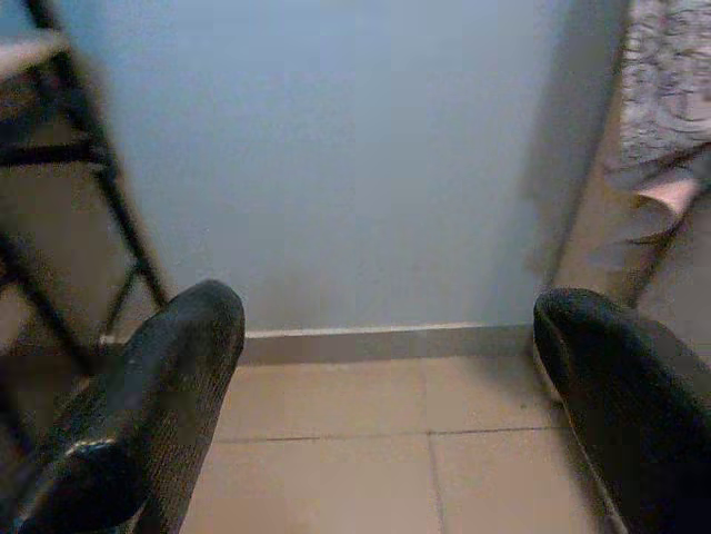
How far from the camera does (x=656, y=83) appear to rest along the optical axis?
0.463 metres

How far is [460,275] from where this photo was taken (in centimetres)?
84.1

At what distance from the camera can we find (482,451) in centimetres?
81.7

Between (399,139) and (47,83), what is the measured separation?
0.466 metres

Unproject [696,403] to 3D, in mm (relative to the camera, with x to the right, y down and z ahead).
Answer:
(46, 19, 60)

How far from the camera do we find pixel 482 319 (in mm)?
913

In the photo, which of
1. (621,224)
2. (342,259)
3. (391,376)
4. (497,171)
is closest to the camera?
(621,224)

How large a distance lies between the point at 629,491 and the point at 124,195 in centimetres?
80.9

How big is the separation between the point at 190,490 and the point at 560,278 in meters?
0.820

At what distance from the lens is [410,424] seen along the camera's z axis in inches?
34.02

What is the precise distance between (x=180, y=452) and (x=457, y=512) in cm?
80.5

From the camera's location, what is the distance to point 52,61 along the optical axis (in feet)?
1.783

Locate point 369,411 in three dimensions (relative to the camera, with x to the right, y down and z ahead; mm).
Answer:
(30, 290, 892)

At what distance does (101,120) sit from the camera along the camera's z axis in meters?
0.659

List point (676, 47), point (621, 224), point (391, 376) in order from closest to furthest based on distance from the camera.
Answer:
point (676, 47) → point (621, 224) → point (391, 376)

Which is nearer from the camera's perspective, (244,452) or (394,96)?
(394,96)

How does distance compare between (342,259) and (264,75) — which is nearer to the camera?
(264,75)

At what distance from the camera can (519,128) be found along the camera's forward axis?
2.178ft

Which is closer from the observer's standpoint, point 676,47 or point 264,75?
point 676,47

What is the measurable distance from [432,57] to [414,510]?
708 mm

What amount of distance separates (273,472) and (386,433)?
8.53 inches

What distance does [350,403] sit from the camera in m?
0.909

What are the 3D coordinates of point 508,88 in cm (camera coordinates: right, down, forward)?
(21.7, -24.7, 63.0)
